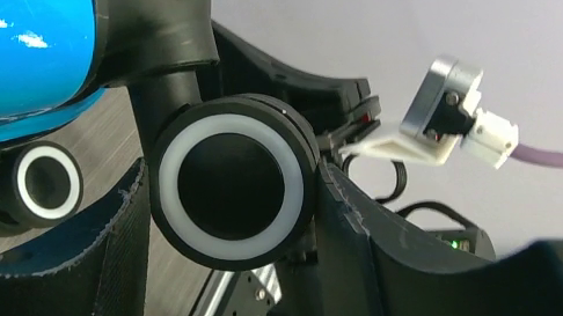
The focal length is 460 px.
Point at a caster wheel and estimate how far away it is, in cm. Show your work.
Pixel: (233, 181)
Edges: (233, 96), (233, 270)
Apparent size = 270 - 96 = 174 px
True size ≈ 5.2 cm
Depth = focal length * true size / apparent size = 460 * 5.2 / 174 = 13.7 cm
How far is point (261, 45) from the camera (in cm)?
54.9
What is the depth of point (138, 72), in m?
0.149
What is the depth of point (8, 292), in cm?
4.7
